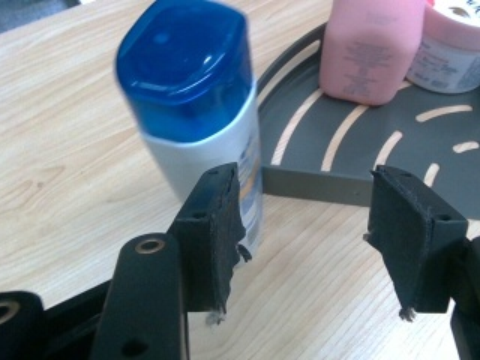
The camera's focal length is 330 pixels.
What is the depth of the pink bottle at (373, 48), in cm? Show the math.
Real size ≈ 6.7 cm
Endpoints: (323, 41), (414, 55)
Size in the image = √((414 - 323)² + (55 - 41)²) = 92 px
Depth = focal length × real size / size in the image = 330 × 6.7 / 92 = 24.0 cm
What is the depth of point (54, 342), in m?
0.06
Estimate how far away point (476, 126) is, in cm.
28.3
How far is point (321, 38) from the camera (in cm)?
29.7
